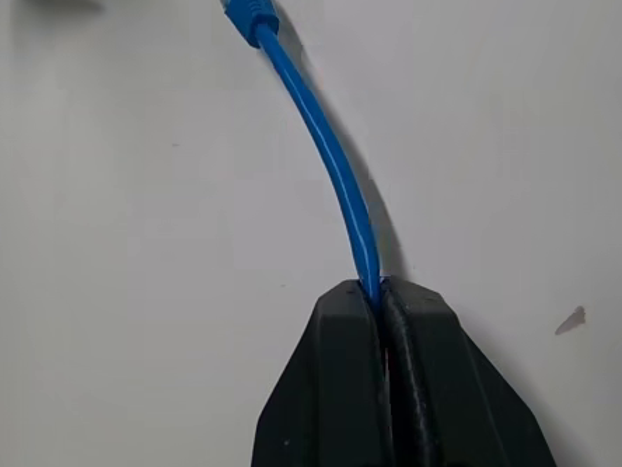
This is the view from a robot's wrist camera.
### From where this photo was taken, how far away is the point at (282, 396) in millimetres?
70

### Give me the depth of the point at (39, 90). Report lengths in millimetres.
206

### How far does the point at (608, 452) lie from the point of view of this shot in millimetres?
94

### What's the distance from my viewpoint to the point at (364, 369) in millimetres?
68

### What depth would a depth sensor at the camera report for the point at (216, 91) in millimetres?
168

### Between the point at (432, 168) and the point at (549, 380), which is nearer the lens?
point at (549, 380)

